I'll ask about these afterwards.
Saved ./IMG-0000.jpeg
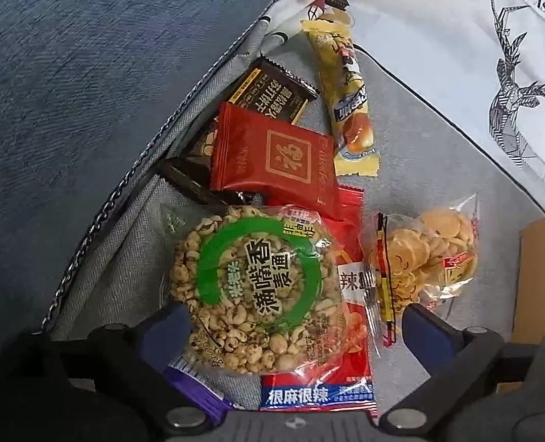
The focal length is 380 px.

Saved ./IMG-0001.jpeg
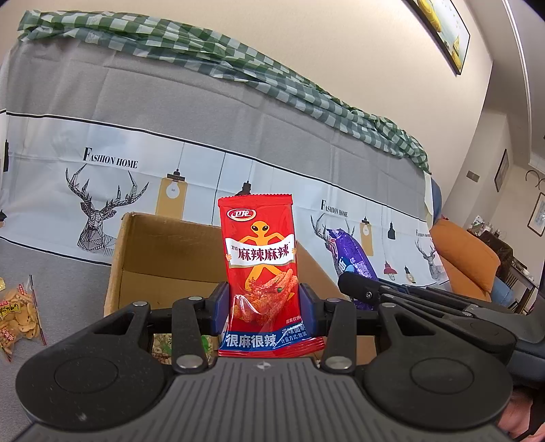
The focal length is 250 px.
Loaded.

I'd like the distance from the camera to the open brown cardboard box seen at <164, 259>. 13.8 inches
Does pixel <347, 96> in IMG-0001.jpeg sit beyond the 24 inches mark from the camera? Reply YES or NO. YES
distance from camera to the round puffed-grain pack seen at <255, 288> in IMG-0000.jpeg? 6.6 inches
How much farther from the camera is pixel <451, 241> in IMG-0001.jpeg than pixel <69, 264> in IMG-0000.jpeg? 35.6 inches
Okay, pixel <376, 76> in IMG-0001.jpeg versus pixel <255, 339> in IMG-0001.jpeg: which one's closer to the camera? pixel <255, 339> in IMG-0001.jpeg
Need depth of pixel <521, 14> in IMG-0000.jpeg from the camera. 12.3 inches
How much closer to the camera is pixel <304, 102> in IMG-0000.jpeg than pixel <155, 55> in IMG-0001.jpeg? 6.6 inches
